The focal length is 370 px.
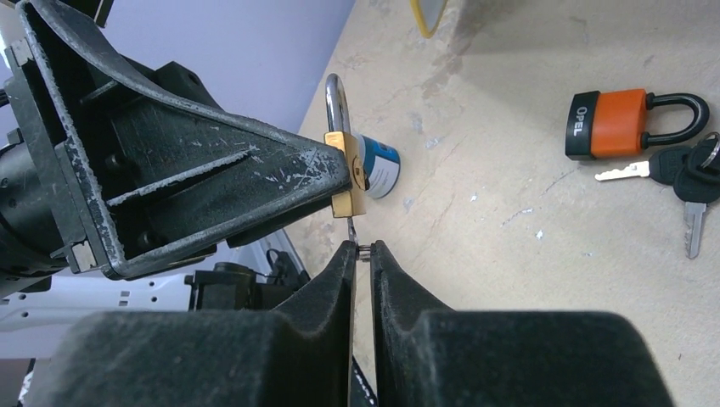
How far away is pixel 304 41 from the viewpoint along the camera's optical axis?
62.3 centimetres

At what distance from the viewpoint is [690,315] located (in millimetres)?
202

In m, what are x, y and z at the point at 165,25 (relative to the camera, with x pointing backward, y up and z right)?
(-0.528, 0.268, -0.292)

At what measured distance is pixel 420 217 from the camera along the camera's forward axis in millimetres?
381

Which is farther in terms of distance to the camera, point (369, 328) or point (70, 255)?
point (369, 328)

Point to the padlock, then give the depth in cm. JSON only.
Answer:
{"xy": [341, 202], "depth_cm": 13.2}

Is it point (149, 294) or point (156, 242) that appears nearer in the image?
point (156, 242)

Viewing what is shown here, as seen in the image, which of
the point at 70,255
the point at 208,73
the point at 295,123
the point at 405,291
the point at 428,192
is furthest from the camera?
the point at 295,123

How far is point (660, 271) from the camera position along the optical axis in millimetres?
217

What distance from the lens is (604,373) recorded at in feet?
0.10

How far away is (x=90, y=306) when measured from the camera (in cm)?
38.7

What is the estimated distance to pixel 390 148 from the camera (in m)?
0.42

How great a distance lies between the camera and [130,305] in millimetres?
399

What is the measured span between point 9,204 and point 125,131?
0.198 feet

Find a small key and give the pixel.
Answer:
(351, 227)

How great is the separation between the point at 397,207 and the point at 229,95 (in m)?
0.38

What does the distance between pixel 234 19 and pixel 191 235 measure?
1.819 feet

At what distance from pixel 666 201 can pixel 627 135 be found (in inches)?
1.82

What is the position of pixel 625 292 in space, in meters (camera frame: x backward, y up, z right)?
(-0.228, -0.052, 0.162)
